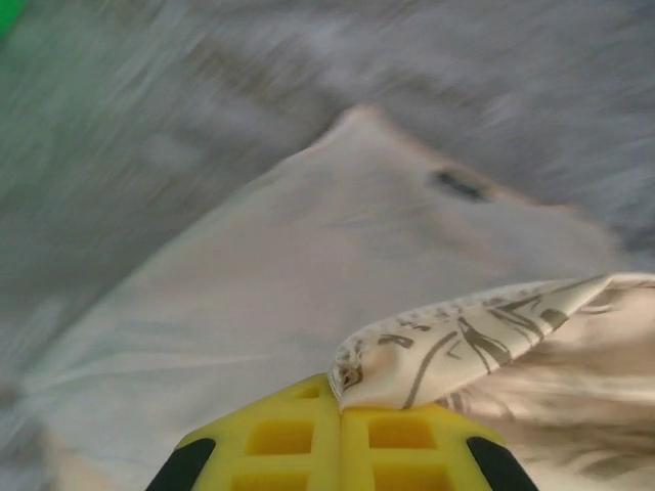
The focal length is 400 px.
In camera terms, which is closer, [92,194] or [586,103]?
[92,194]

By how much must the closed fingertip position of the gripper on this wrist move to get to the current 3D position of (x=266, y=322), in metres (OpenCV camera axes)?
(-0.042, 0.012, 0.155)

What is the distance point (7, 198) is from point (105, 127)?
6.8 centimetres

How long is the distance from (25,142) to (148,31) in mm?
115

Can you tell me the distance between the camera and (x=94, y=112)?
0.249m

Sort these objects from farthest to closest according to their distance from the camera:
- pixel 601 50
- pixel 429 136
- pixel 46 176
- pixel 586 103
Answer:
1. pixel 601 50
2. pixel 586 103
3. pixel 429 136
4. pixel 46 176

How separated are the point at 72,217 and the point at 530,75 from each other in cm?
44.5

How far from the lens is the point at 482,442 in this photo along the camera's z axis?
6.1 cm

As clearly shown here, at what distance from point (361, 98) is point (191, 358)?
0.777ft

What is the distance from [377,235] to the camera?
29.6 cm

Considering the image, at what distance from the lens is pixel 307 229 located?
0.277m

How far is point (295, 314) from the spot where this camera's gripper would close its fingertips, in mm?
166

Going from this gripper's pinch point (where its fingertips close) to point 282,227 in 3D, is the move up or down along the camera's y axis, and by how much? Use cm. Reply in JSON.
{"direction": "up", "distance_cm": 4.7}

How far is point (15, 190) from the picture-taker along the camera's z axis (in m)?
0.220

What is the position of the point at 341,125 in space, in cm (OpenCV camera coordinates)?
(0.7, -9.5, 31.5)

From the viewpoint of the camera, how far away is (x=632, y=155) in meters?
0.451

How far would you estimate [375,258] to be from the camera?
11.41 inches

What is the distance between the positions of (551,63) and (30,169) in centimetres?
50.0

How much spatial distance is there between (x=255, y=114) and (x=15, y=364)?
0.680 feet

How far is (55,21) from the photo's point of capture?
0.257 metres

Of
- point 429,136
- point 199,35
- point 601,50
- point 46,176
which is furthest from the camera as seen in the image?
point 601,50

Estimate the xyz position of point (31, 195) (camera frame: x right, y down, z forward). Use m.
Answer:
(-0.169, -0.028, 0.222)

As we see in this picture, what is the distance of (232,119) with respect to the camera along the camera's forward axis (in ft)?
0.927

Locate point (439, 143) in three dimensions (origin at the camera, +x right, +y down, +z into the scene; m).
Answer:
(0.093, -0.089, 0.347)

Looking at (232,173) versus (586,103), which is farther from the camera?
(586,103)

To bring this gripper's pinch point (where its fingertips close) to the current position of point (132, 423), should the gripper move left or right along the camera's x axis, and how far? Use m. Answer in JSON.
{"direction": "left", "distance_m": 0.106}

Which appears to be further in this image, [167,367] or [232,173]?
[232,173]
